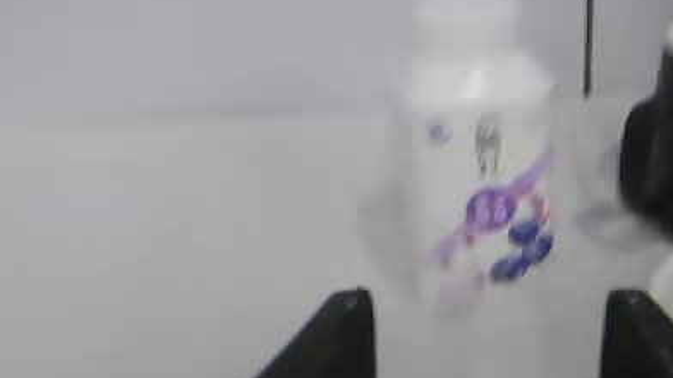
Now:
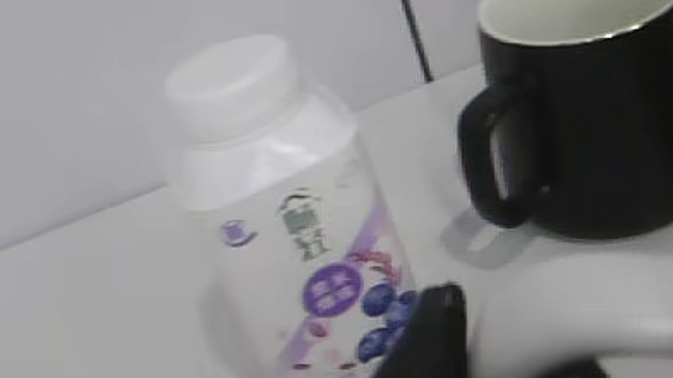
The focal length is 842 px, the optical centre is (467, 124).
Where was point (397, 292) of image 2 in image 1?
[539, 232]
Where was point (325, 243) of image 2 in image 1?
[499, 168]
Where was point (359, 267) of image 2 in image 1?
[518, 198]
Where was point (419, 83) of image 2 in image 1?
[579, 90]
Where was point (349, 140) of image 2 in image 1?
[545, 92]
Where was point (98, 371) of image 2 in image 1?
[266, 230]
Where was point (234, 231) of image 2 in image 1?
[437, 131]
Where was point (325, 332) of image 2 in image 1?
[472, 242]
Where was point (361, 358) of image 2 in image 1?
[493, 276]
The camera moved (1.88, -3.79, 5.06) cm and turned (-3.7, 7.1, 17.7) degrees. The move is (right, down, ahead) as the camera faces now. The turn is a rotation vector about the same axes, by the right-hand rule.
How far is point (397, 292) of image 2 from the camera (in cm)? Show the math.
Same point in image 1: (539, 232)
Lens distortion: small
Without the rotation = (539, 232) rotated by (3.7, -7.1, -17.7) degrees = (457, 167)
Parallax in y = 167 − 292 = -125 px
Pixels from centre = 167 − 124 = 43 px
Depth = (focal length × move down − pixels from centre × move ahead) / parallax = (842 × (-3.79) − 43 × 5.06) / (-125) = (-3191.18 − 217.58) / (-125) = -3408.76 / (-125) = 27.3 cm
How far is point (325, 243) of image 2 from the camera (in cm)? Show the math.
Same point in image 1: (499, 168)
Lens distortion: small
Without the rotation = (499, 168) rotated by (3.7, -7.1, -17.7) degrees = (400, 119)
Parallax in y = 119 − 243 = -124 px
Pixels from centre = 119 − 124 = -5 px
Depth = (focal length × move down − pixels from centre × move ahead) / parallax = (842 × (-3.79) − (-5) × 5.06) / (-124) = (-3191.18 − (-25.3)) / (-124) = -3165.88 / (-124) = 25.5 cm
